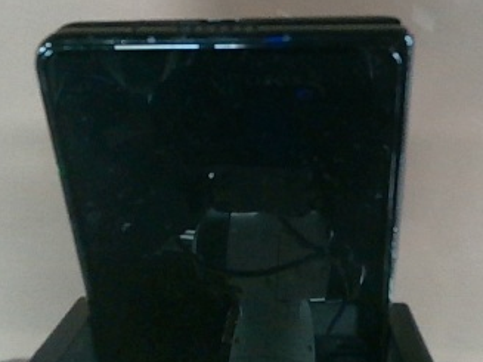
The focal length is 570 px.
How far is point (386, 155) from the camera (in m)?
0.115
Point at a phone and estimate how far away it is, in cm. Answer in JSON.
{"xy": [231, 149], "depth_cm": 11.5}
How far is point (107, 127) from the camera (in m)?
0.113
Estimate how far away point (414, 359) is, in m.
0.122
